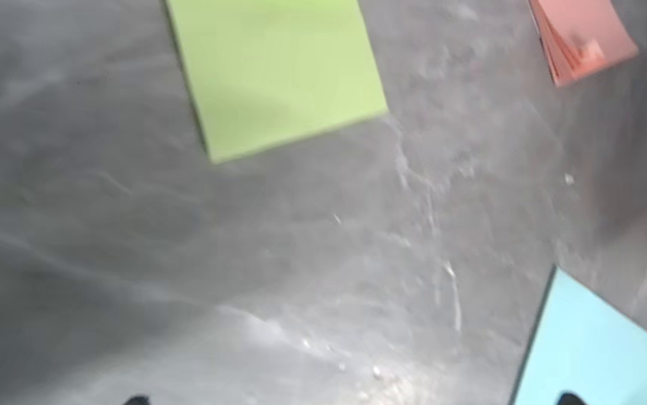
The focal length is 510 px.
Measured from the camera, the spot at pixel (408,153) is 21 cm away.
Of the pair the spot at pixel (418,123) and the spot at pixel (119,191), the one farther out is the spot at pixel (418,123).
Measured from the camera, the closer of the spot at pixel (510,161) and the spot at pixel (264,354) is the spot at pixel (264,354).
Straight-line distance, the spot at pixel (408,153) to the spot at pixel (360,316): 6 cm.
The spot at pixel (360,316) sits 20 cm from the camera.
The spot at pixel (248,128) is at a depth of 18 cm.
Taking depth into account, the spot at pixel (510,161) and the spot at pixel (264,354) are 13 cm apart.
